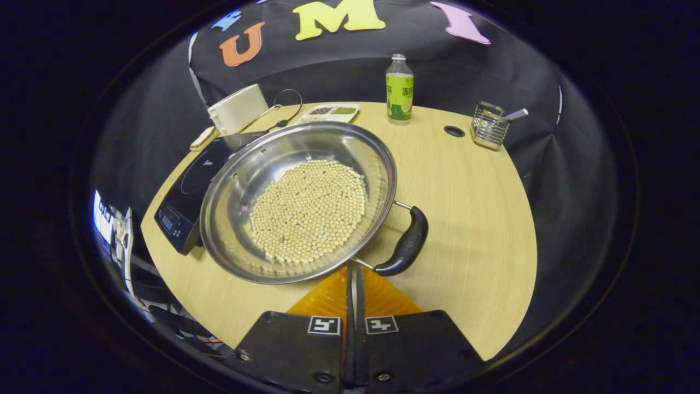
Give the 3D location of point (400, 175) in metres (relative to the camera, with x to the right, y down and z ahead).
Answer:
(0.082, -0.048, 0.280)

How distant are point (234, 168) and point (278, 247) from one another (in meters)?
0.169

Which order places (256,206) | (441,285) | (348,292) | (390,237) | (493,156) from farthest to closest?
1. (493,156)
2. (256,206)
3. (390,237)
4. (441,285)
5. (348,292)

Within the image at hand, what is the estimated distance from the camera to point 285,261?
19.7cm

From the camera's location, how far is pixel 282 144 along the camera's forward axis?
28.0 cm

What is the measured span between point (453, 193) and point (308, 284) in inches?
10.12

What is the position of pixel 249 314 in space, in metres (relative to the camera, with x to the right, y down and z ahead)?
(-0.141, 0.178, 0.162)

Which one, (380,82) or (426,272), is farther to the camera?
(380,82)

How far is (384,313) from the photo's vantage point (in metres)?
0.080

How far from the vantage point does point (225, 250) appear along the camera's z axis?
17.0 centimetres

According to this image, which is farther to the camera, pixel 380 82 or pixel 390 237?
pixel 380 82

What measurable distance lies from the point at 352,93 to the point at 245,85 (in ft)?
1.811

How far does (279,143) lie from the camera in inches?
10.90

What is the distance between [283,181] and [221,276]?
21.3cm

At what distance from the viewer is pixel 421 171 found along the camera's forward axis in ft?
0.922

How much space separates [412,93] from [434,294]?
429 millimetres

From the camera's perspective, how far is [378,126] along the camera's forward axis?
38.9 centimetres

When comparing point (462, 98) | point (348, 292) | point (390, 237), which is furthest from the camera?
point (462, 98)

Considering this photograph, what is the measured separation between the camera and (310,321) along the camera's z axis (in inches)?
2.50

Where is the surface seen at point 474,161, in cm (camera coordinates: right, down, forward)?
(25.0, -9.1, 28.1)

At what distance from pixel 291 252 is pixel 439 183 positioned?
0.820 ft

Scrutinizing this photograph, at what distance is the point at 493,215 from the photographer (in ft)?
0.682

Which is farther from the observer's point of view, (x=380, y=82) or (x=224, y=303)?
(x=380, y=82)
